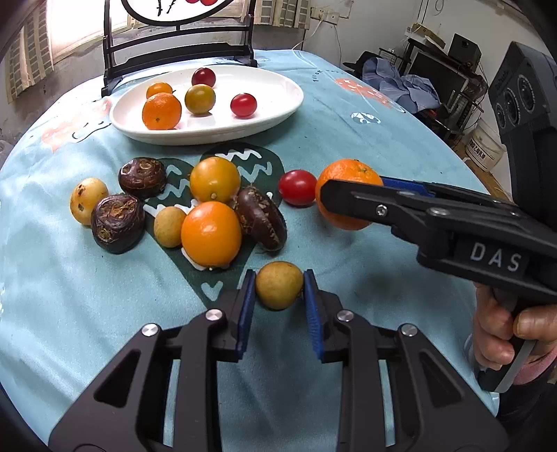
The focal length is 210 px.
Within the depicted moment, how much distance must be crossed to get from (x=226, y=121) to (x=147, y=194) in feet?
0.417

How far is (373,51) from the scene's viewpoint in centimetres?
101.1

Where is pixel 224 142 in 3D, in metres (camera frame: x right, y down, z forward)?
(-0.056, -0.080, 0.203)

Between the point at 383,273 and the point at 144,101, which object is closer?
the point at 383,273

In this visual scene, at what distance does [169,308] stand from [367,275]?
0.132 m

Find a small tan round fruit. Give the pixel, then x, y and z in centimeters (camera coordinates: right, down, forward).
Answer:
[278,288], at (0.0, 3.6, 10.8)

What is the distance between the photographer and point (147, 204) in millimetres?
149

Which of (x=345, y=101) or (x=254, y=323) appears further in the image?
(x=345, y=101)

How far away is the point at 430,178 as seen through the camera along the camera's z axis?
0.226m

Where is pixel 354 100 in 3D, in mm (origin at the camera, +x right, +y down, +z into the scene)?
(136, -216, 325)

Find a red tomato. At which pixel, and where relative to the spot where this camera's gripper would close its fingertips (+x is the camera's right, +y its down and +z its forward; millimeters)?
[297, 187], offset (14, -59, 26)

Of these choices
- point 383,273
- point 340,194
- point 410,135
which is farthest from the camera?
point 410,135

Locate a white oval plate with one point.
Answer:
(278,107)

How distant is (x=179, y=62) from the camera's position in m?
0.411

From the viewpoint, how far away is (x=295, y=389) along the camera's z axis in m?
0.090

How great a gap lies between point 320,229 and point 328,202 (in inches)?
1.91

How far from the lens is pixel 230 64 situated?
1.356 feet

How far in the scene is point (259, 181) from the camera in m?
0.181

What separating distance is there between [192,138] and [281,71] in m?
0.353

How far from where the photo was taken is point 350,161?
123mm
